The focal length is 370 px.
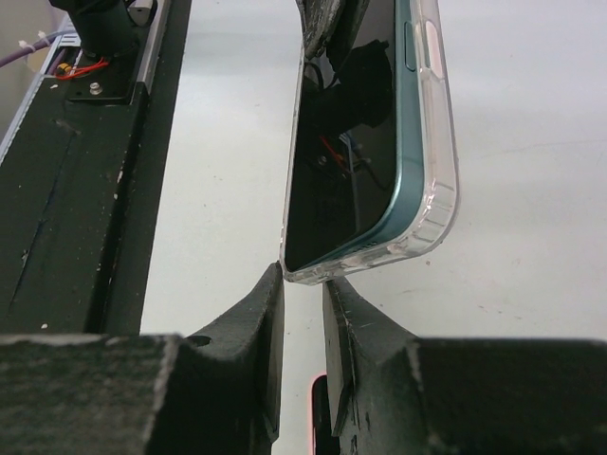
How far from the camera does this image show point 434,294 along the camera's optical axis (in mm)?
316

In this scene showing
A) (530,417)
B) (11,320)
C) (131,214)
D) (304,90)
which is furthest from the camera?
(131,214)

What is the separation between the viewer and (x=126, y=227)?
1.123ft

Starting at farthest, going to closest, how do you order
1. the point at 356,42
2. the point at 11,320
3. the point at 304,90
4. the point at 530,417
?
the point at 11,320 → the point at 304,90 → the point at 356,42 → the point at 530,417

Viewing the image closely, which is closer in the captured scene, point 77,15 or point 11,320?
point 11,320

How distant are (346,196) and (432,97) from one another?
3.3 cm

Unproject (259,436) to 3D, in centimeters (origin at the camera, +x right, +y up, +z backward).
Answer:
(-1.0, -4.3, -7.7)

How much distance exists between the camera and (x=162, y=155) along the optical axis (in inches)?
15.37

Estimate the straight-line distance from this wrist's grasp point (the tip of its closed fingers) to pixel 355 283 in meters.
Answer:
0.176

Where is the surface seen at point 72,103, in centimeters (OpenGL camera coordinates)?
(-26.5, 14.2, -41.3)

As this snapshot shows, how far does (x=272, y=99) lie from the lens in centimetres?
44.3

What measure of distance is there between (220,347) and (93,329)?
0.887 ft

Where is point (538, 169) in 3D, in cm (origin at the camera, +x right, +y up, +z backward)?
(25.4, 6.7, -40.6)

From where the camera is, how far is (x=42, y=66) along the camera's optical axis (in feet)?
1.479

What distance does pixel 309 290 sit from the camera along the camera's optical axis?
31.2 cm

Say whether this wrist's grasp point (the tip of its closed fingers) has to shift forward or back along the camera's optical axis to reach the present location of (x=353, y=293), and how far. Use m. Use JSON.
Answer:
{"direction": "back", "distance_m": 0.042}

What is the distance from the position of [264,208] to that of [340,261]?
0.850 feet

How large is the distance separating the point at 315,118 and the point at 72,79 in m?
0.428

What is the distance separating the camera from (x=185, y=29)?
0.522 m

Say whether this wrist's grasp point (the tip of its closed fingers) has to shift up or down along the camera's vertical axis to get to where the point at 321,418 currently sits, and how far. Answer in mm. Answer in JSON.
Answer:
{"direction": "down", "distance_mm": 113}

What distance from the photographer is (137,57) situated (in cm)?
45.2

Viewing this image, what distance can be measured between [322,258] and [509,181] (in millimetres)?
359

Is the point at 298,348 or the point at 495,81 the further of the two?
the point at 495,81

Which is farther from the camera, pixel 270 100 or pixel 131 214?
pixel 270 100

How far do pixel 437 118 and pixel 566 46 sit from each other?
628 mm

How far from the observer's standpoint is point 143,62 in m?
0.458

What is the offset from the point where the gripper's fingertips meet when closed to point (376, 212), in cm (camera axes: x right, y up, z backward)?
(1.7, 2.1, 6.4)
